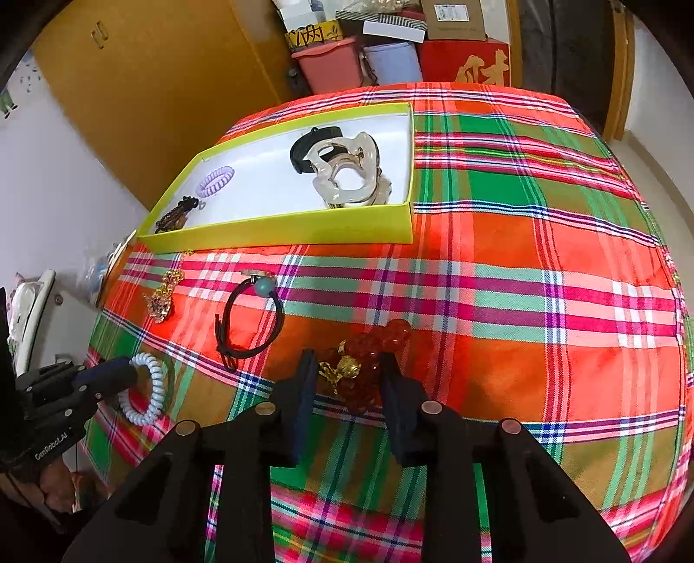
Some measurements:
The surface at (429, 281) is at a depth of 0.143 metres.
The camera depth at the surface at (145, 126) is 0.582 metres.
The surface at (249, 254) has a depth from the camera of 0.195 metres.
The straight-line distance between the surface at (302, 430) and the surface at (215, 239) is 0.173 metres.
